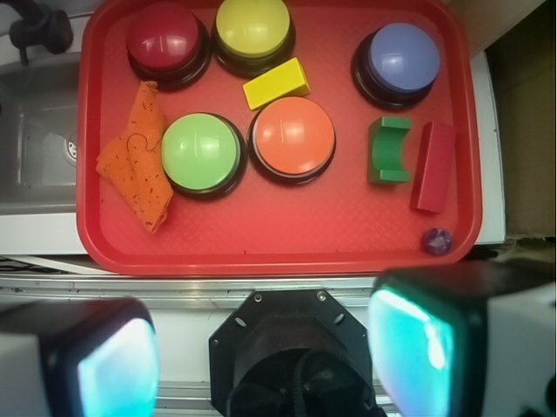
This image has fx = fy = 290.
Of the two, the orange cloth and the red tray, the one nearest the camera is the orange cloth.
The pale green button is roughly 7.2 centimeters across.
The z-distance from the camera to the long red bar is 28.0 centimeters.
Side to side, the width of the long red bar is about 3.5 centimeters.
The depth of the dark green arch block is 28.2 centimeters.
